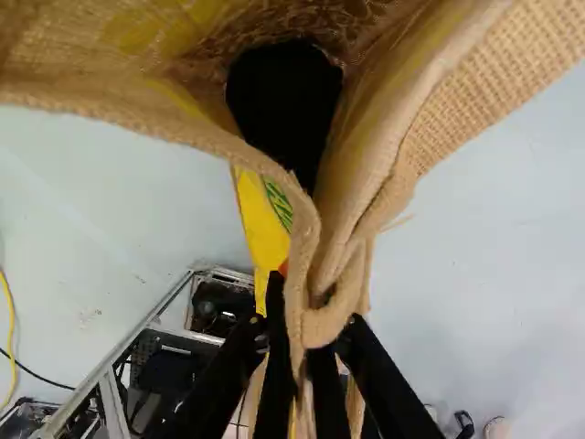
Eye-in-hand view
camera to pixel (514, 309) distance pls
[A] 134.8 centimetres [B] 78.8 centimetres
[B]
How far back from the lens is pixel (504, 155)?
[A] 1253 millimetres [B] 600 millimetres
[B]
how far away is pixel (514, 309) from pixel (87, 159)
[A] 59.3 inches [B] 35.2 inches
[A]
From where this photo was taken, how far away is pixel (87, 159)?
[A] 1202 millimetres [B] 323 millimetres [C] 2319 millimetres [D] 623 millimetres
[D]
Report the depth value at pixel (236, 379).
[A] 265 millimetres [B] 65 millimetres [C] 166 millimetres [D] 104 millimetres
[D]
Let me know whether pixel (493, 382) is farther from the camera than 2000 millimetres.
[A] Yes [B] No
[B]
